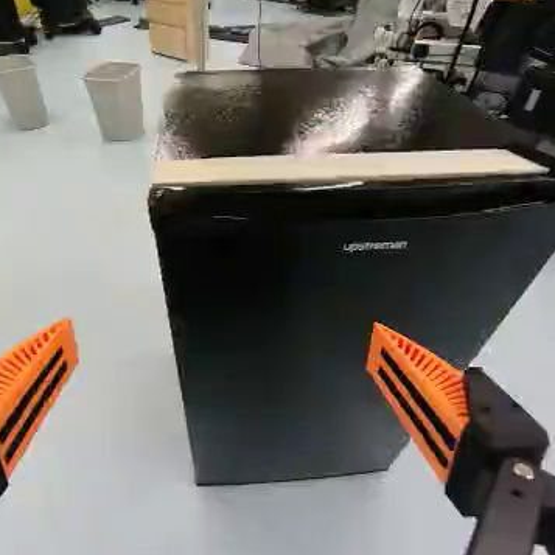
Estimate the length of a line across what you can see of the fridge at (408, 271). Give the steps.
Actual size: about 46.1 cm
Endpoints: (162, 279), (542, 267)
Size in pixels = sqrt((542 - 162)^2 + (279 - 267)^2) = 380 px
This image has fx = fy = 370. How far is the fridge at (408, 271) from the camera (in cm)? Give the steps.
Distance from the camera = focal length * actual size / size in pixels = 370 * 46.1 / 380 = 44.9 cm
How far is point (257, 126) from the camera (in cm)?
48.1
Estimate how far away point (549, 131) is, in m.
1.391
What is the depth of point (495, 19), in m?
2.213
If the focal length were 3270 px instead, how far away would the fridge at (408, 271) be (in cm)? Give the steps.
Distance from the camera = focal length * actual size / size in pixels = 3270 * 46.1 / 380 = 396.7 cm
